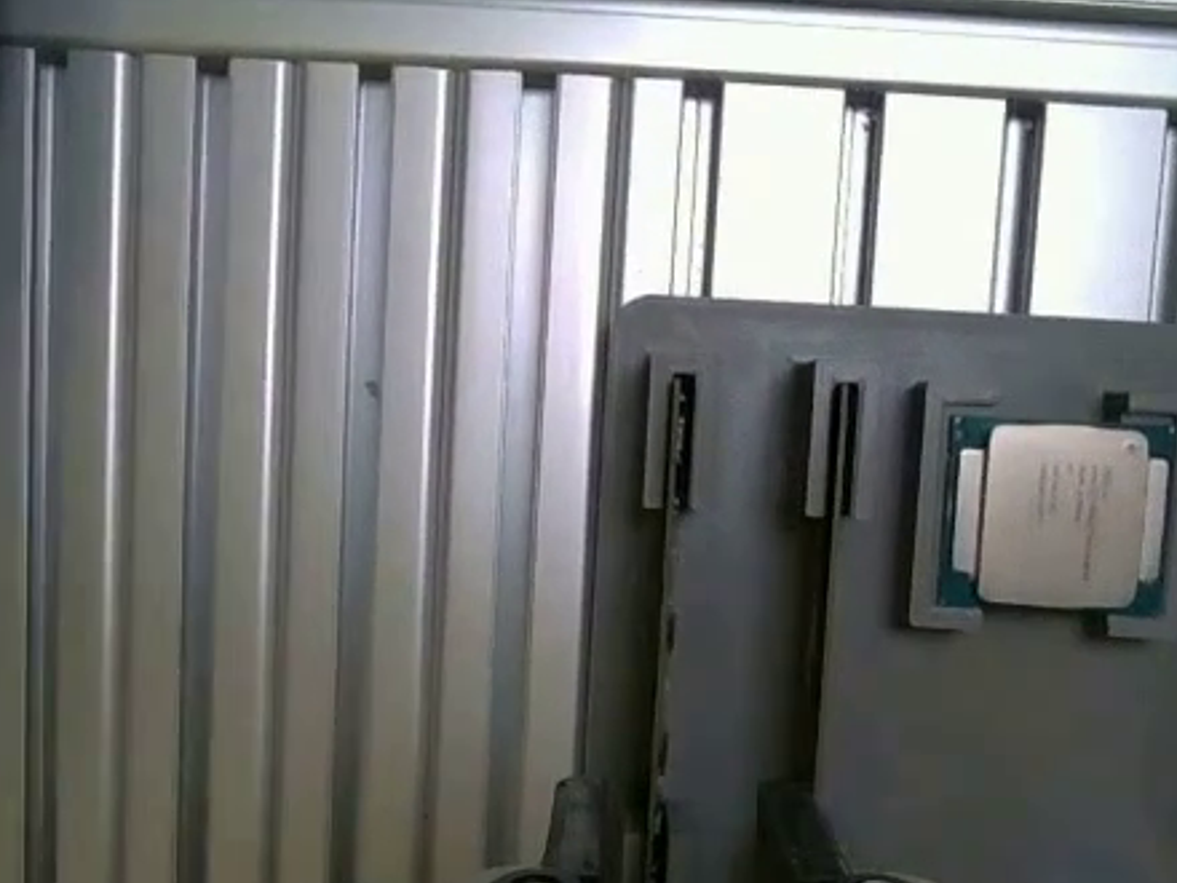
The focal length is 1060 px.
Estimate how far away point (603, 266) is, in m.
0.26
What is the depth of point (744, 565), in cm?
25.7
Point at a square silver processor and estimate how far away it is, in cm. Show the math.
Location: (1065, 491)
Opposite edges: (1059, 426), (1059, 608)
Size in the image = 608 - 426 = 182 px
Actual size ~ 4.2 cm
Depth = focal length * actual size / size in the image = 1060 * 4.2 / 182 = 24.5 cm
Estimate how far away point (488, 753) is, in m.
0.27
